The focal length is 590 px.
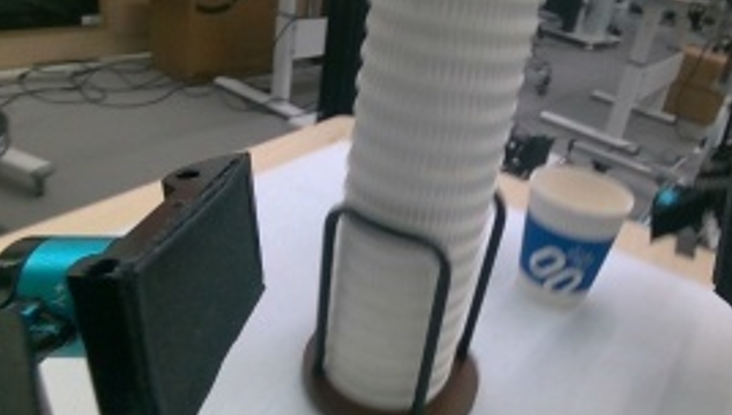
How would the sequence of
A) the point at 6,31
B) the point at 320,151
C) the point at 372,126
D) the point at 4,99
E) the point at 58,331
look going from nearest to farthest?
the point at 58,331, the point at 372,126, the point at 320,151, the point at 4,99, the point at 6,31

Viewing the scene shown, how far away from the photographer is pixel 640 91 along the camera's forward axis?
2.555 meters

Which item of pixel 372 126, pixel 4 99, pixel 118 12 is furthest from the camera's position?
pixel 118 12

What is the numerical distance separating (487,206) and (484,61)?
0.080m

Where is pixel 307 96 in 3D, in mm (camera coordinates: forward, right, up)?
(2522, -241, 469)

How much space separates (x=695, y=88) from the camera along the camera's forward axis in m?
2.971

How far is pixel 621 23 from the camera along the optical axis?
4.765m

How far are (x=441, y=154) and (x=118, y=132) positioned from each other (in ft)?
6.444

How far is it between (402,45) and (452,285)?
0.408 ft

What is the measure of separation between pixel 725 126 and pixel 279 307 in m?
1.683

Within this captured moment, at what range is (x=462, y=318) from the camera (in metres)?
0.332

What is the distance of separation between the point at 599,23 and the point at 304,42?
3012 mm

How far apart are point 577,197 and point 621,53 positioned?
4654 millimetres

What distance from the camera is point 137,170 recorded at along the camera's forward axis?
1823 mm

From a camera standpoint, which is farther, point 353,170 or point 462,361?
point 462,361

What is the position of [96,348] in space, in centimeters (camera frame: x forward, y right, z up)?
(7.1, -3.0, -1.6)

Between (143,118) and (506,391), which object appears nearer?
(506,391)

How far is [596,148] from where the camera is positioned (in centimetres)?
258.2

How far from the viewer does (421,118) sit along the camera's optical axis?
0.851 ft

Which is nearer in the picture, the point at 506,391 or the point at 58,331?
the point at 58,331

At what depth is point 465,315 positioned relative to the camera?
33.7 centimetres

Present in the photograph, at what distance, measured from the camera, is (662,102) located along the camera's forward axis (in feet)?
10.313

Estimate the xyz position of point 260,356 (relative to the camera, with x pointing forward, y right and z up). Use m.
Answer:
(0.378, -0.063, -0.091)
